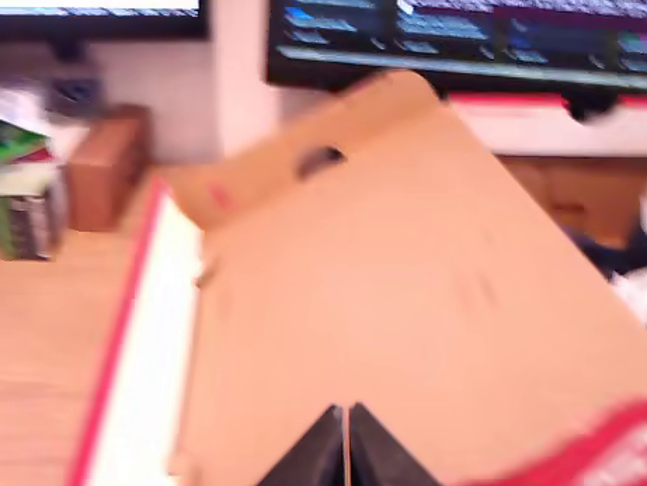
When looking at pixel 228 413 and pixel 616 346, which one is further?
pixel 228 413

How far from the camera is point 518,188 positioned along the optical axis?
0.313 metres

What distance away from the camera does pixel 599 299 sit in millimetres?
221

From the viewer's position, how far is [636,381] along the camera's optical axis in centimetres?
18.6

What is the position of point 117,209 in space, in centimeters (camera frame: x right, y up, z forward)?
(-16.0, 2.5, 50.0)

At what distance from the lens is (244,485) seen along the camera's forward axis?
25.0cm

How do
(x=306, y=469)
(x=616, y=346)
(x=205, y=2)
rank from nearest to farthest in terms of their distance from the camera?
(x=306, y=469), (x=616, y=346), (x=205, y=2)

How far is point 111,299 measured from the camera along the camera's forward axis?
41.0cm

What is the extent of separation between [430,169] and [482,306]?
0.474ft

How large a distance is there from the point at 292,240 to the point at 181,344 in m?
0.097

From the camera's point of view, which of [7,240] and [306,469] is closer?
[306,469]

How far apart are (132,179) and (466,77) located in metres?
0.281

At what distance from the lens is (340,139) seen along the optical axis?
18.36 inches

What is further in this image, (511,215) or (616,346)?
(511,215)

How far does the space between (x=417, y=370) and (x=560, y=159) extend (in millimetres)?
296

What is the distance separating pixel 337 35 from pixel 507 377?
1.076ft

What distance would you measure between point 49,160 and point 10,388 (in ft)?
0.625

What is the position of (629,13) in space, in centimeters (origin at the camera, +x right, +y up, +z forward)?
(21.6, 16.1, 46.1)

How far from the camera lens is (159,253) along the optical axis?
0.391 m

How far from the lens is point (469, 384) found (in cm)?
22.2

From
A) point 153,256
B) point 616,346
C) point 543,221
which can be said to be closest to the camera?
point 616,346

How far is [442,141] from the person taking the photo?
0.403 m

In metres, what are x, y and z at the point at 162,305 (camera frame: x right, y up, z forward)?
(-0.091, -0.035, 0.357)
